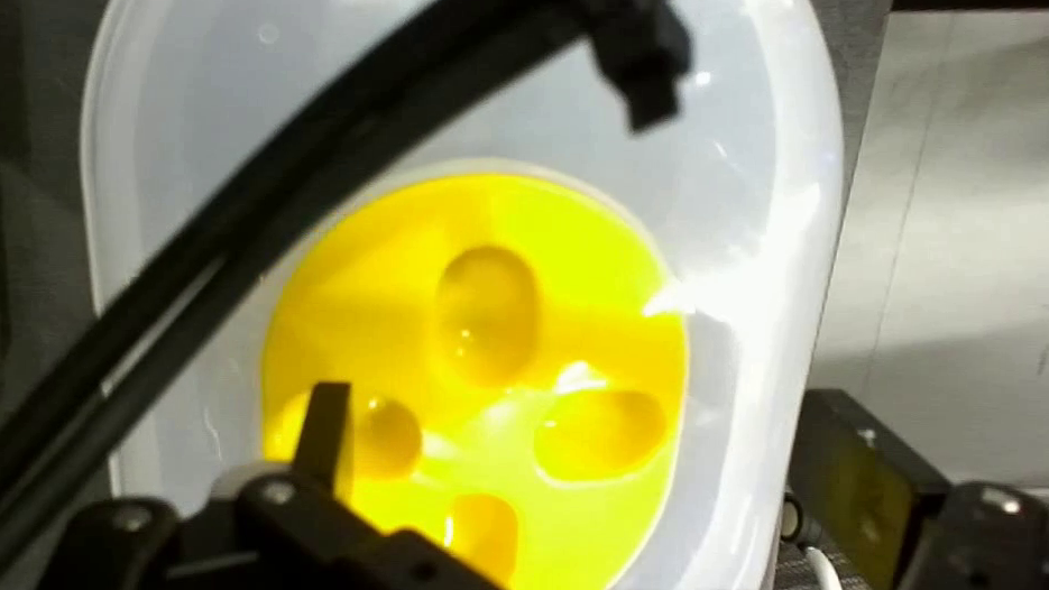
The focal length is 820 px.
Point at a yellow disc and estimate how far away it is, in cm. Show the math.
Location: (468, 304)
Edges: (298, 269), (674, 457)
Span in the image = √((674 − 298)² + (457 − 269)²) = 420 px
True span ≈ 9.0 cm
Depth = focal length × true span / span in the image = 820 × 9.0 / 420 = 17.6 cm
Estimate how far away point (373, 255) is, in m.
0.163
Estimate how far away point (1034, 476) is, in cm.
137.1
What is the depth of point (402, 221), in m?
0.162
